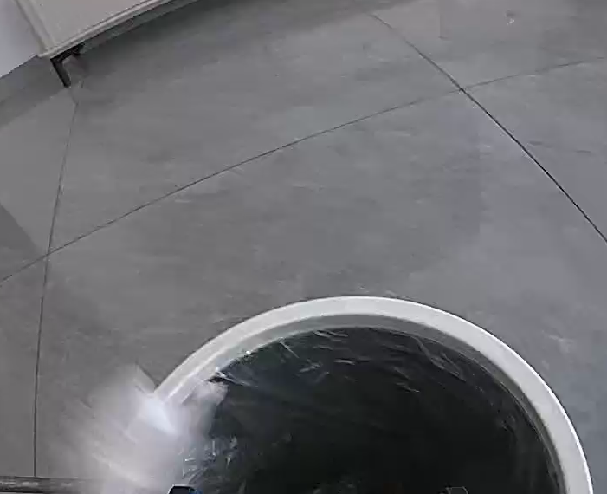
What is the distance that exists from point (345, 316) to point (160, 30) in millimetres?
1596

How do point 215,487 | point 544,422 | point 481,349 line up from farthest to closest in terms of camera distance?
point 215,487, point 481,349, point 544,422

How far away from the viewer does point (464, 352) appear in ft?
0.901

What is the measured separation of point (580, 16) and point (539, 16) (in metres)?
0.103

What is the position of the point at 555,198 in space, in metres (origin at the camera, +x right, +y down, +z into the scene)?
(0.347, -0.080, 0.687)

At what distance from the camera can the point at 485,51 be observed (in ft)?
3.333

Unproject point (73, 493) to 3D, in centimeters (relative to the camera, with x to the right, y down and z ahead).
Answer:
(-28.4, 28.3, 55.0)

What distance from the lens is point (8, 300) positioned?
856 millimetres

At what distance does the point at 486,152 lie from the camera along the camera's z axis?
0.786 metres

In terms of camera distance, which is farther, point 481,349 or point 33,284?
point 33,284

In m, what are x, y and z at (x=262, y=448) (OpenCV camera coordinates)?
(-0.028, 0.132, 0.334)

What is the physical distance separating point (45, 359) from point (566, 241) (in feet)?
2.467

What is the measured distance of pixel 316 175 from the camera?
83.7 centimetres

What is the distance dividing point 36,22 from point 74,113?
36.2cm

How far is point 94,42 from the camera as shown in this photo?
66.10 inches

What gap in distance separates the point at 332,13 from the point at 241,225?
0.819 meters

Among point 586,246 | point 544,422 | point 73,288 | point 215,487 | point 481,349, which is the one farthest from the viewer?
point 73,288

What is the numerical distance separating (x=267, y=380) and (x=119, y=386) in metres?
0.411

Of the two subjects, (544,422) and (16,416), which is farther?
(16,416)

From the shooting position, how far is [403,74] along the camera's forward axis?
1006 mm

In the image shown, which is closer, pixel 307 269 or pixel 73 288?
pixel 307 269

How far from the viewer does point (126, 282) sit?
78.5 centimetres

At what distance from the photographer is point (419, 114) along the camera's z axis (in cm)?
89.3
